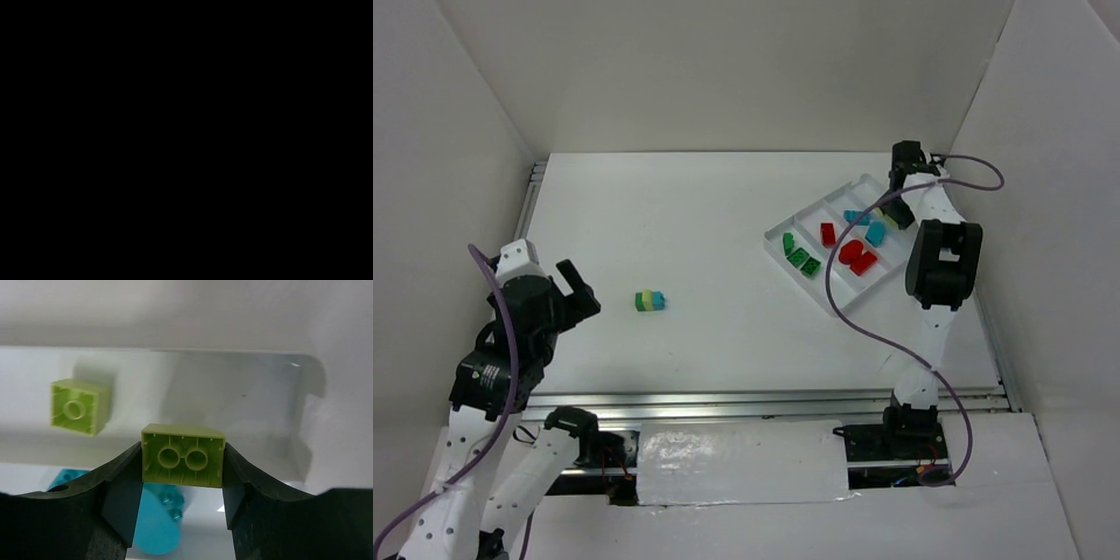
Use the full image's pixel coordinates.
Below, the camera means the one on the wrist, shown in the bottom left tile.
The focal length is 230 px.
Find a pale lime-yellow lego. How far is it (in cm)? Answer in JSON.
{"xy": [183, 468], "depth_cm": 13.7}
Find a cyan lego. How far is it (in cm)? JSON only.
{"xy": [158, 525], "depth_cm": 16.5}
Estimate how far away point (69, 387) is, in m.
0.147
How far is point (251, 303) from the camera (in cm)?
14.2
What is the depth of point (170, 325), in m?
0.150
